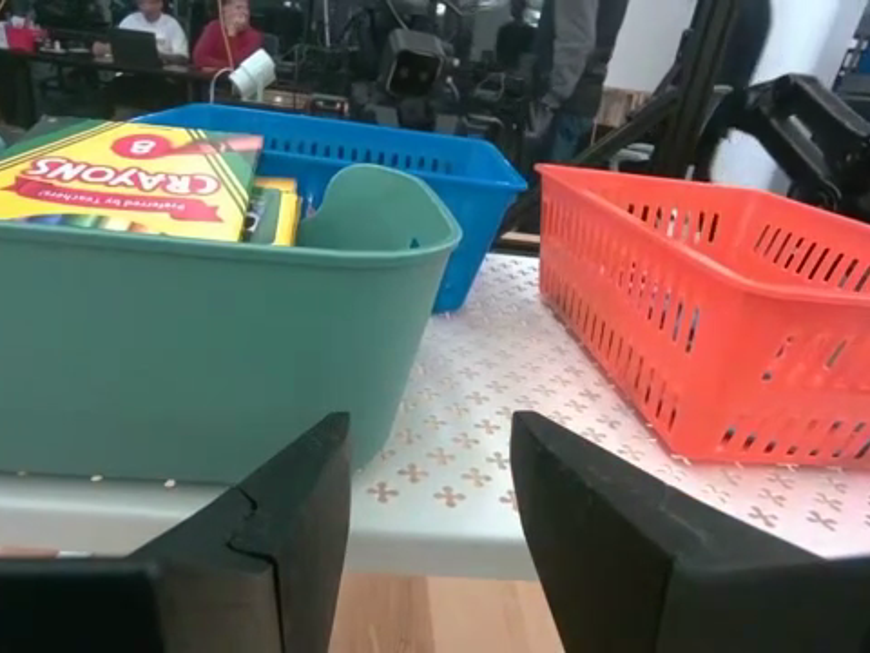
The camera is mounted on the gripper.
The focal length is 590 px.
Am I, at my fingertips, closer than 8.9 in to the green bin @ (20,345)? Yes.
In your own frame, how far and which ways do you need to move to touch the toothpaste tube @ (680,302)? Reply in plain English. I'd need a view that shows the toothpaste tube, and this one doesn't.
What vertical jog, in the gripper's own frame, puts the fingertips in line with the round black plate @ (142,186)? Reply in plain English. No round black plate in view, so I can't say.
